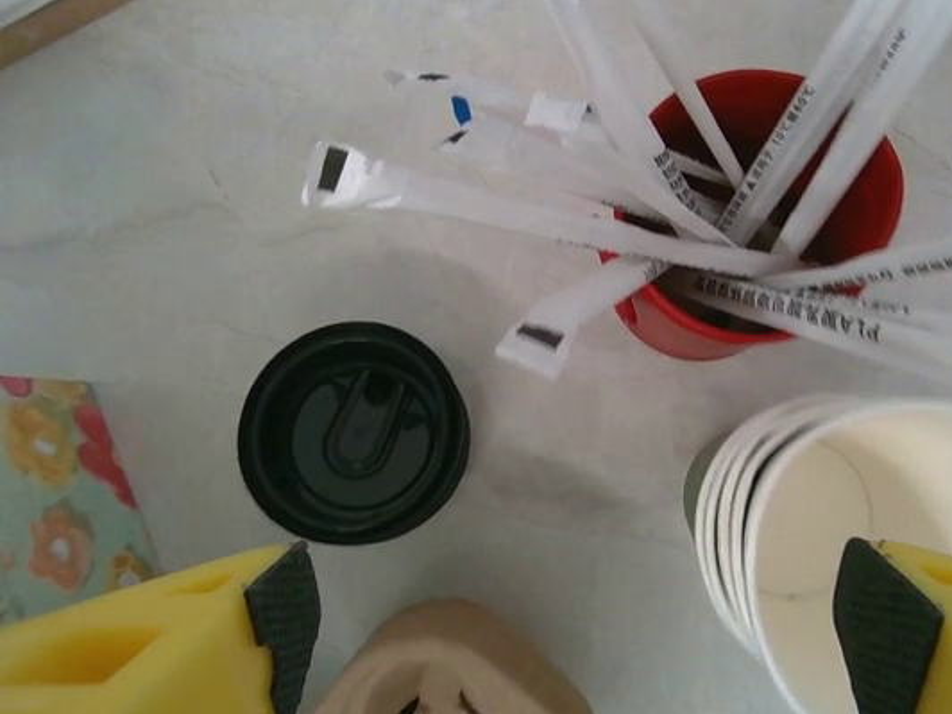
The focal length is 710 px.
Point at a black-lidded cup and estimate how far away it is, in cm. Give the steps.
Pixel: (355, 433)
Endpoints: (238, 433), (469, 433)
Span in the image = 469 − 238 = 231 px
True span ≈ 9.2 cm
Depth = focal length × true span ÷ span in the image = 710 × 9.2 ÷ 231 = 28.3 cm
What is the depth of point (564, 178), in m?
0.199
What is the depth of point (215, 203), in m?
0.355
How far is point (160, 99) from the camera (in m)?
0.363
